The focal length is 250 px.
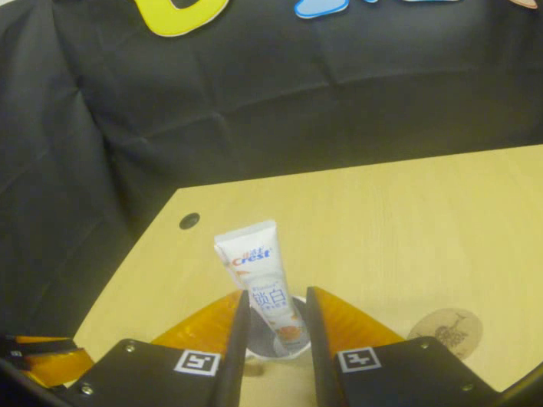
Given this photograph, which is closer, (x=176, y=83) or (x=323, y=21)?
(x=323, y=21)

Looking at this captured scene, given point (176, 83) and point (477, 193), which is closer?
point (477, 193)

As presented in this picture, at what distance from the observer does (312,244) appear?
0.386 m

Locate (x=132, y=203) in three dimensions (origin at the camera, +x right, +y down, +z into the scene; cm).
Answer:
(-53.1, -0.1, 86.4)

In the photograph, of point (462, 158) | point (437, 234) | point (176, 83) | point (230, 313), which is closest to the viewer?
point (230, 313)

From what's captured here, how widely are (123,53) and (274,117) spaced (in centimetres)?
56.7

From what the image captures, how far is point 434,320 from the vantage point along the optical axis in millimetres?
206

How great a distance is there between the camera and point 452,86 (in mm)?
386

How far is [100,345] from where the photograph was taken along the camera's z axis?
34.5cm

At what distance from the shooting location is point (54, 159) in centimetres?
71.5

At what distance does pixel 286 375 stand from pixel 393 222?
28.5 centimetres

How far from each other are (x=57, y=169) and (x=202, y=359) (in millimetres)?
1092

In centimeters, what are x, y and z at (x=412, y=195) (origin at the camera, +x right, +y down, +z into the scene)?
(23.7, -1.5, 37.9)

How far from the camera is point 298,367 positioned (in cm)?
23.5

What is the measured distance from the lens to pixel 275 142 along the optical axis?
0.650 m

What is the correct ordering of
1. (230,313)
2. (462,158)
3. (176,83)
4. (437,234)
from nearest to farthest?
1. (230,313)
2. (437,234)
3. (462,158)
4. (176,83)

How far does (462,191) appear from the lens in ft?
1.082

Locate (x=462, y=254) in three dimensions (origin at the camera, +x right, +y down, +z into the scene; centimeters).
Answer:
(24.7, 7.4, 25.1)

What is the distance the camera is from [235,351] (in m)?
0.084

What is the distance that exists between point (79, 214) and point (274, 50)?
986mm

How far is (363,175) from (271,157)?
0.289m

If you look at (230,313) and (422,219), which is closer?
(230,313)

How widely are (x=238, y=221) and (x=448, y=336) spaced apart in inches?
17.12
